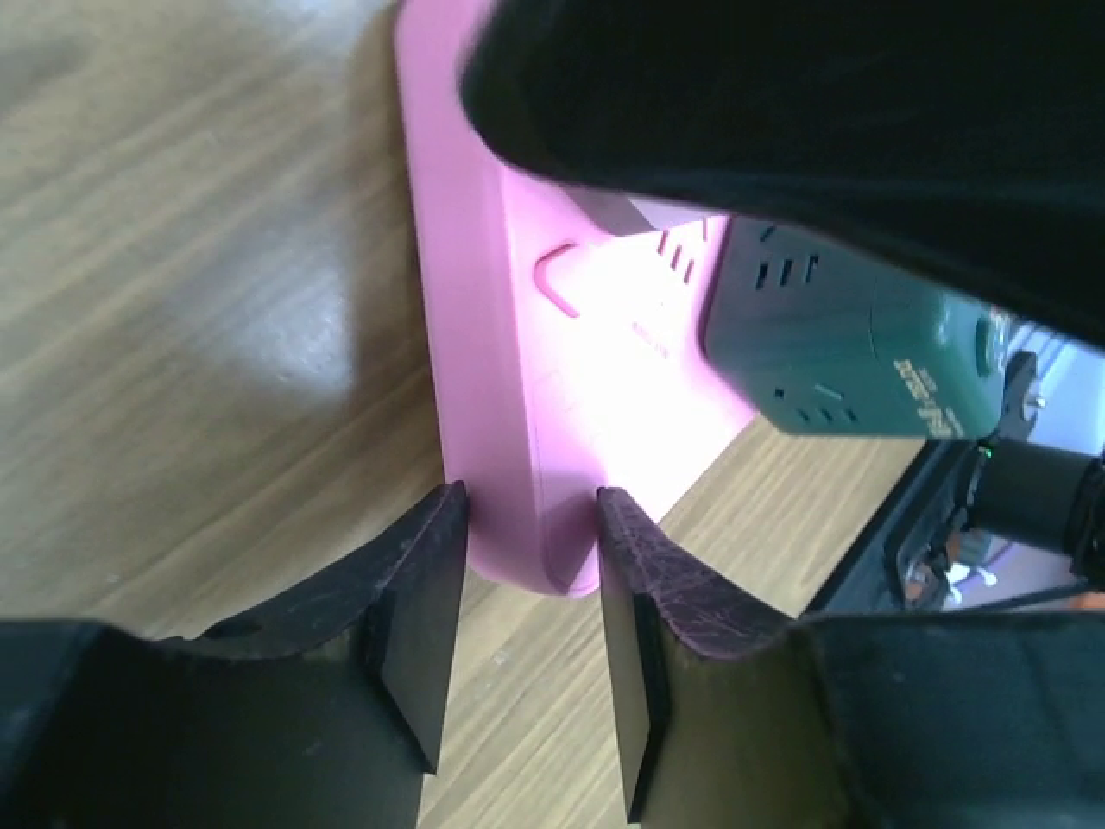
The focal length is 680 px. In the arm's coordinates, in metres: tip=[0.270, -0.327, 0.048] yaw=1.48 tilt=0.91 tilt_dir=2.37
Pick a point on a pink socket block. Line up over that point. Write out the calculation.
Pink socket block: pixel (574, 380)
Where the gripper would land: (530, 497)
Offset right in the image: about 0.005 m
Offset up in the image: about 0.027 m
Image right, in the arm's axes = (cos(yaw), sin(yaw)) = (cos(1.48), sin(1.48)) = (0.091, 0.996)
Image up, in the arm's axes = (-sin(yaw), cos(yaw)) = (-0.996, 0.091)
Move = offset right * image right + offset up * image up = 0.005 * (0.091, 0.996) + 0.027 * (-0.996, 0.091) = (-0.026, 0.007) m
Target = tip + move = (0.270, -0.327) + (-0.026, 0.007) = (0.244, -0.320) m
Length of the move = sqrt((-0.026)^2 + 0.007^2) = 0.027 m
Already lined up (within 0.02 m)? 0.027 >= 0.02, so no
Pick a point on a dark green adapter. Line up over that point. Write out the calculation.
Dark green adapter: pixel (831, 337)
Where the gripper would land: (530, 497)
Offset right in the image: about 0.057 m
Offset up in the image: about 0.033 m
Image right, in the arm's axes = (cos(yaw), sin(yaw)) = (cos(1.48), sin(1.48)) = (0.091, 0.996)
Image up, in the arm's axes = (-sin(yaw), cos(yaw)) = (-0.996, 0.091)
Move = offset right * image right + offset up * image up = 0.057 * (0.091, 0.996) + 0.033 * (-0.996, 0.091) = (-0.028, 0.060) m
Target = tip + move = (0.270, -0.327) + (-0.028, 0.060) = (0.242, -0.267) m
Length of the move = sqrt((-0.028)^2 + 0.060^2) = 0.066 m
Already lined up (within 0.02 m)? 0.066 >= 0.02, so no
